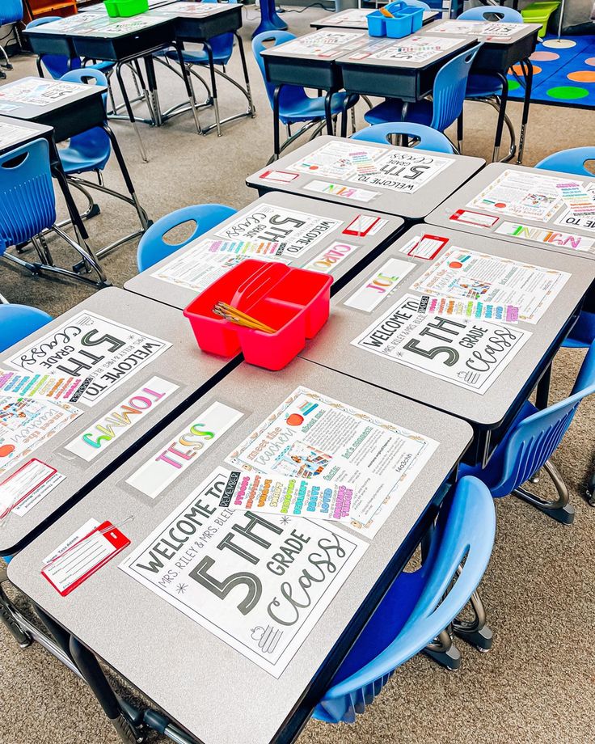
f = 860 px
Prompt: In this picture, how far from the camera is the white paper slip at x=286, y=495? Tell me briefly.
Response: Approximately 122 centimeters.

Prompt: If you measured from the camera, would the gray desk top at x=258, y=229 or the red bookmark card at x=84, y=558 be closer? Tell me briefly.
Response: Going with the red bookmark card.

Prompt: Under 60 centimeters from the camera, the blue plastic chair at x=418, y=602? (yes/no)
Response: no

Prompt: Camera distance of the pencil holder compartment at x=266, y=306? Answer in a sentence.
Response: The depth is 152 centimeters.

